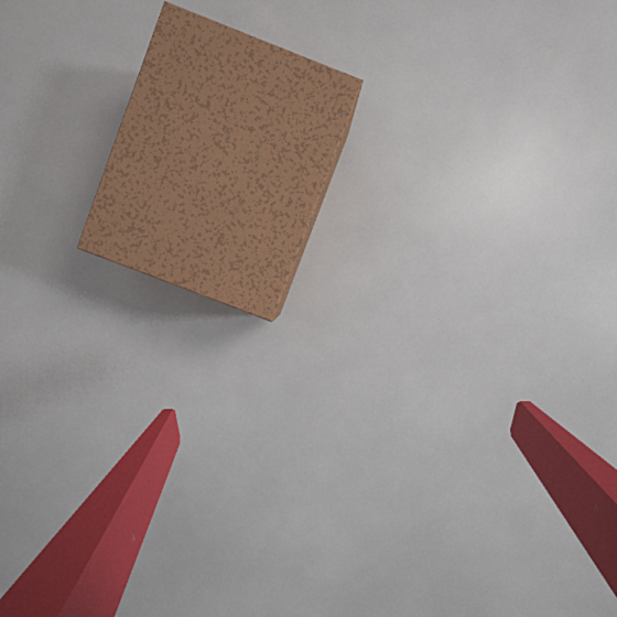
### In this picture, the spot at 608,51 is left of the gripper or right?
Right.

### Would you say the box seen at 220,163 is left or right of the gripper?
Left.

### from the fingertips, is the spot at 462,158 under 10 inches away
Yes.

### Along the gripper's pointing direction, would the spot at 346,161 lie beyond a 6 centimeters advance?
Yes.

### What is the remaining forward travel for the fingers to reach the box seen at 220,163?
8.9 centimeters.

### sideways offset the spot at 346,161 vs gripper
Right by 1.4 centimeters.

